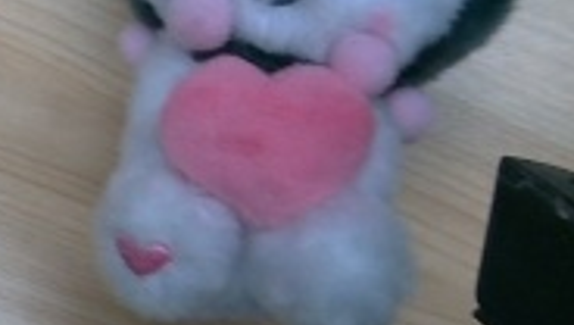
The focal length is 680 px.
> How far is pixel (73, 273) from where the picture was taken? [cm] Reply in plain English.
Pixel (73, 273) appears at a camera distance of 13.9 cm.
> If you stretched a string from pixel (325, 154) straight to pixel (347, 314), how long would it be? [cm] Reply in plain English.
Measured in 3D, the distance from pixel (325, 154) to pixel (347, 314) is 2.2 cm.
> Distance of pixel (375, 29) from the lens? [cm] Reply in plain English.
In camera coordinates, pixel (375, 29) has a depth of 10.3 cm.
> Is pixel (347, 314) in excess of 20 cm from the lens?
nope
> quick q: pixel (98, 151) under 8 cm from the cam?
nope
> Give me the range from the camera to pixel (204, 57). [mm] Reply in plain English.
Pixel (204, 57) is at a depth of 106 mm.
